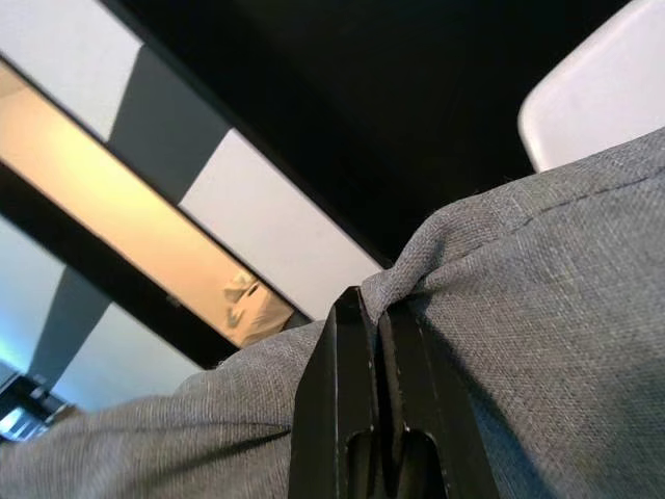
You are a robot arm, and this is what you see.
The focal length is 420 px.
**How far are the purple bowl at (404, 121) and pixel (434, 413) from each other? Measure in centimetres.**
I don't see a purple bowl.

